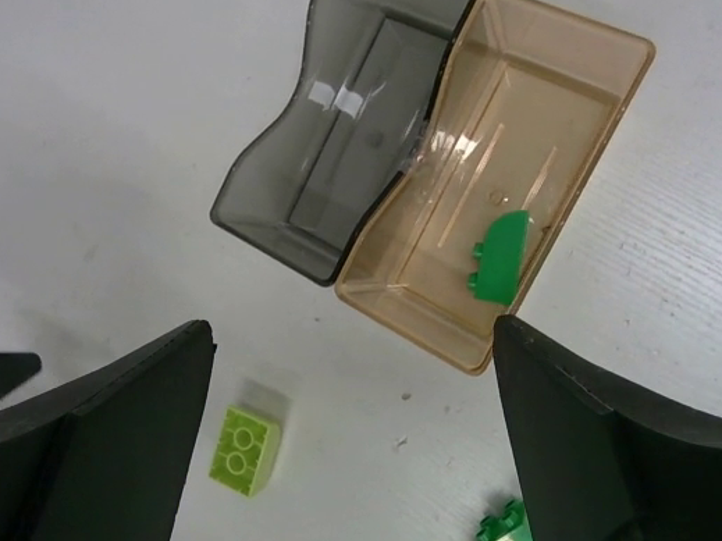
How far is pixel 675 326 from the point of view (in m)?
0.27

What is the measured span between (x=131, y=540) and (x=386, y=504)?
0.802 ft

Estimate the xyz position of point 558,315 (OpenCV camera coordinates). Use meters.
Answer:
(0.105, 0.024, 0.290)

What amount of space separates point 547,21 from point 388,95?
0.352 feet

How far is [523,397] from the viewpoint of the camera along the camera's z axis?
12.0 centimetres

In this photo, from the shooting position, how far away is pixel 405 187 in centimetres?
27.8

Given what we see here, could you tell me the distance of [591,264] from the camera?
0.28 metres

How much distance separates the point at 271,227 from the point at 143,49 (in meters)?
0.17

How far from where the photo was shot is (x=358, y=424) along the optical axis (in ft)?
1.08

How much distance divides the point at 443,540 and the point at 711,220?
0.728ft

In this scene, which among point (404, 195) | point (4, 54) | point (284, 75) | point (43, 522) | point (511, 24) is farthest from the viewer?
point (4, 54)

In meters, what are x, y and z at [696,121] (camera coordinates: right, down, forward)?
(0.168, -0.075, 0.269)

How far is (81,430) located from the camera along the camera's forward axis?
0.08 meters

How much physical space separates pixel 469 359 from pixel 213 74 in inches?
10.08

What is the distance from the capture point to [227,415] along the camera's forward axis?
33.4cm

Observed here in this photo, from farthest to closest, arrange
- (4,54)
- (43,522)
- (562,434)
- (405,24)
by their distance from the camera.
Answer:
1. (4,54)
2. (405,24)
3. (562,434)
4. (43,522)

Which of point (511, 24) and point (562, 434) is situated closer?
point (562, 434)

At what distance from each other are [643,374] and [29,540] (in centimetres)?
27.7

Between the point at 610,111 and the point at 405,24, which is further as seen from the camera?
the point at 405,24

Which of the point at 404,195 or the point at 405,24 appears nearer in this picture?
the point at 404,195

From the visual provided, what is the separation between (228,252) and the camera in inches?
14.17

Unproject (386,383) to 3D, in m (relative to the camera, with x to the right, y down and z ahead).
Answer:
(0.015, 0.066, 0.322)

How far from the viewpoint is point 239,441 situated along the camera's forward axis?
1.090ft
